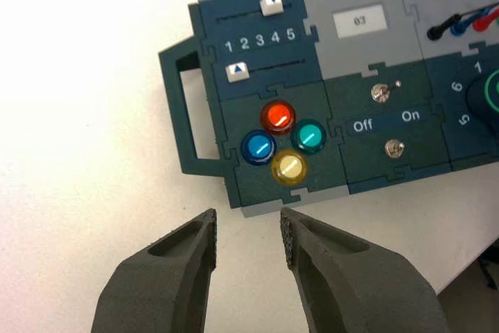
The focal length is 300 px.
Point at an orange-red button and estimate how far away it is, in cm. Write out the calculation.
Position in the image: (278, 114)
Opposite edges: (260, 117), (294, 117)
Size in the image = 294 − 260 = 34 px
True size ≈ 3.1 cm
Depth = focal length × true size ÷ size in the image = 300 × 3.1 ÷ 34 = 27.4 cm
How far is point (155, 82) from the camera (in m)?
0.374
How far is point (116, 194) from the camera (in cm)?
36.7
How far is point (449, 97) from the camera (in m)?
0.284
